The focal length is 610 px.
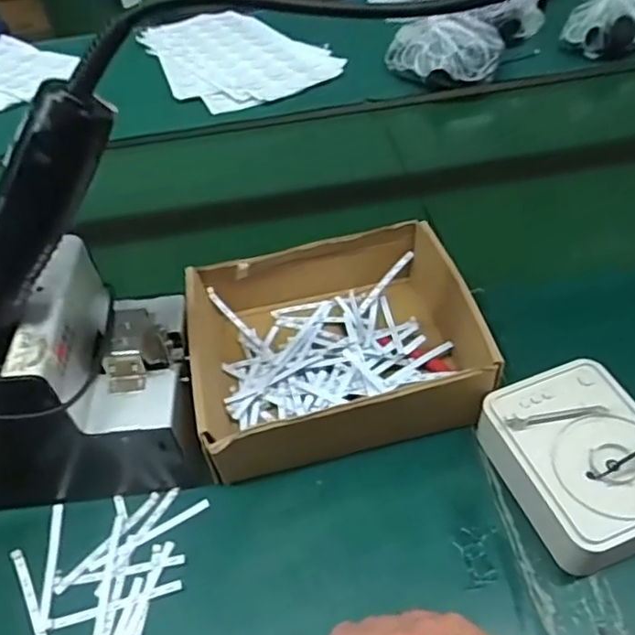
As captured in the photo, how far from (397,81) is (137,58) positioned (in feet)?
1.443

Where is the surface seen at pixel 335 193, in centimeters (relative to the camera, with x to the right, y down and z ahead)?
(2.3, -15.6, 77.9)

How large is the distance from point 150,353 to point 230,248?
41.6cm

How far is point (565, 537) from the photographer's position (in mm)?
363

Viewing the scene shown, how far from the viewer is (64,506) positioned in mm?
446

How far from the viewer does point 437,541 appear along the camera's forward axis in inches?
15.86

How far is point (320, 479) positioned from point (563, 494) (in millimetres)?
166

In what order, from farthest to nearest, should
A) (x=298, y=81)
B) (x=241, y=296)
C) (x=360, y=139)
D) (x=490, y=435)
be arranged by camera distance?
(x=298, y=81) > (x=360, y=139) > (x=241, y=296) > (x=490, y=435)

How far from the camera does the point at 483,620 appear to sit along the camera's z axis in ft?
1.199

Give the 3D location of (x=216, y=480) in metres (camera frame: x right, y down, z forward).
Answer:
(-0.074, 0.120, 0.444)

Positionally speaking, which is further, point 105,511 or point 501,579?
point 105,511

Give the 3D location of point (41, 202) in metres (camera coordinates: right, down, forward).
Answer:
(-0.141, -0.058, 0.320)

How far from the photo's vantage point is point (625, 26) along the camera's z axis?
863 mm

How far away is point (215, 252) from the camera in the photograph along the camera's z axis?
822mm

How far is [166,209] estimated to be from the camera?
843 millimetres

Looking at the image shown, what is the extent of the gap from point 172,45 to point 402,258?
2.305ft

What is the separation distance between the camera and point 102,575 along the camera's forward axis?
40.5 centimetres

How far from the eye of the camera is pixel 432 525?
1.347ft

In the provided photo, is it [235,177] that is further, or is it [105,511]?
[235,177]

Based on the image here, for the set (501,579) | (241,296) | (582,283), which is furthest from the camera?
(582,283)

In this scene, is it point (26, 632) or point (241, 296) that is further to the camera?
point (241, 296)

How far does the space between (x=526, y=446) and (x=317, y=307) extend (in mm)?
233

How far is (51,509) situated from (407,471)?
0.261 meters
